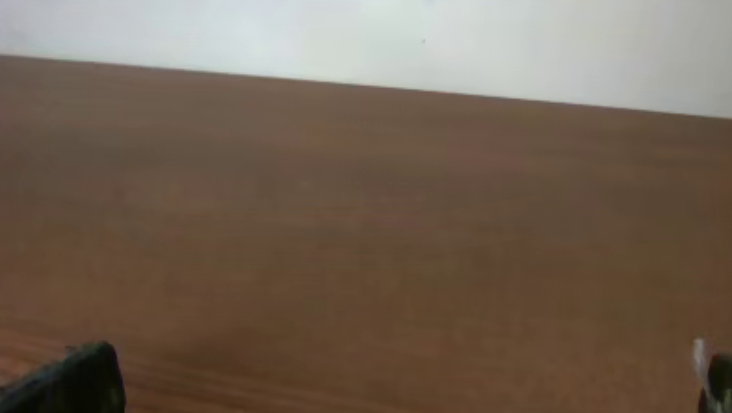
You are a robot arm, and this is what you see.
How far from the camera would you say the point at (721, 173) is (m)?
About 0.480 meters from the camera.
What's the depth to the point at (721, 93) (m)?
Depth: 0.560 meters.
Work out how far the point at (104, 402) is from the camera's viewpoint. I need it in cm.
9.6 centimeters.
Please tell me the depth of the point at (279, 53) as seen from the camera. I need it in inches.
The depth is 25.3 inches.
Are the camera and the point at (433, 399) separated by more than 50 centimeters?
Nope.
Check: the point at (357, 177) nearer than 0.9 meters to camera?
Yep.
